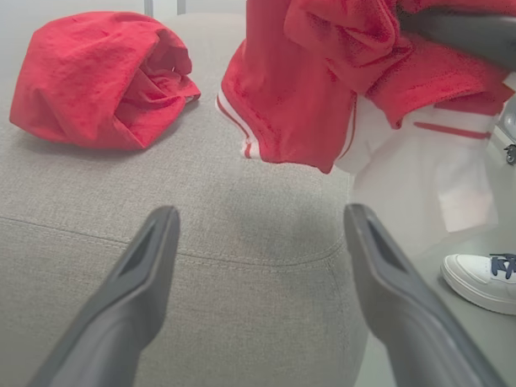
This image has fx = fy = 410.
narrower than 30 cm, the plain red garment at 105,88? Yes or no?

Yes

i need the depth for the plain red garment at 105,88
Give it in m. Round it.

0.36 m

